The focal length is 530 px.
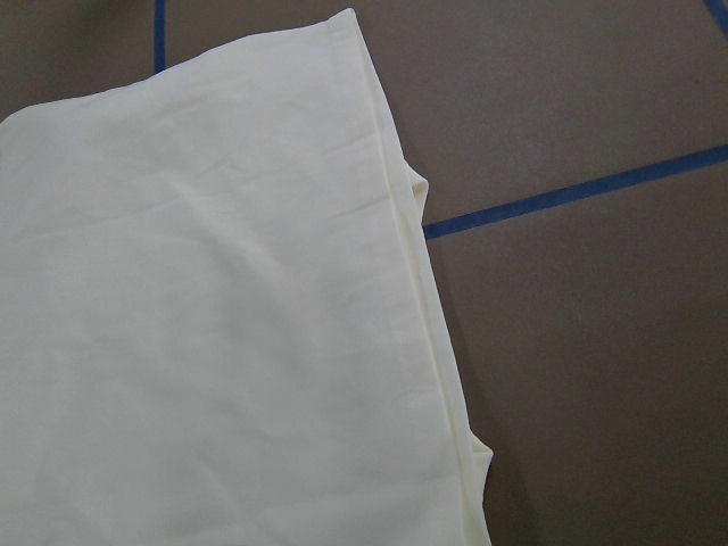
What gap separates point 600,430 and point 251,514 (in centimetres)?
18.4

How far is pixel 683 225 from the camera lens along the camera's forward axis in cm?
28.9

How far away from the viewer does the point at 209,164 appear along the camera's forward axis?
38.7 centimetres

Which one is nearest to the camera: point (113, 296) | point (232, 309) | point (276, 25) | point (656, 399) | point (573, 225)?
point (656, 399)

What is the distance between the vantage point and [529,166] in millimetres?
326

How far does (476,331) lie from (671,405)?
0.10 m

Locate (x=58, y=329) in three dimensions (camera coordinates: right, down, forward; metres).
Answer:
(-0.208, 0.039, 0.356)

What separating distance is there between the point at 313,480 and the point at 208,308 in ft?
0.41

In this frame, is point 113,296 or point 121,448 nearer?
point 121,448

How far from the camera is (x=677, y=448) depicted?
24.8 cm

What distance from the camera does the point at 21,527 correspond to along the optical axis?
0.31 meters

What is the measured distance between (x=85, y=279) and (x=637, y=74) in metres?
0.39

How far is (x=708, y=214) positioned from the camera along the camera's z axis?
0.29 m

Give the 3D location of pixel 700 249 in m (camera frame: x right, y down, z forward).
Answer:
(0.180, -0.012, 0.282)

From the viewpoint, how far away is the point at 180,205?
0.38 metres

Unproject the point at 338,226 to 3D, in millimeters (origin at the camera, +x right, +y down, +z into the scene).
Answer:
(-17, -28, 337)

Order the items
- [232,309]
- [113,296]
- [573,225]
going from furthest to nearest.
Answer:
[113,296] > [232,309] > [573,225]

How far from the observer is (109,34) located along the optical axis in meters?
0.48

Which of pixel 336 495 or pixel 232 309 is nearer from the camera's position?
pixel 336 495

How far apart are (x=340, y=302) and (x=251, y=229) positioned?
0.09 meters

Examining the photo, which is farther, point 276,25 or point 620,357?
point 276,25

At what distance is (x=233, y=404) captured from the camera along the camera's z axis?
1.001ft

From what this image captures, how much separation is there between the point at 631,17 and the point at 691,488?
11.55 inches
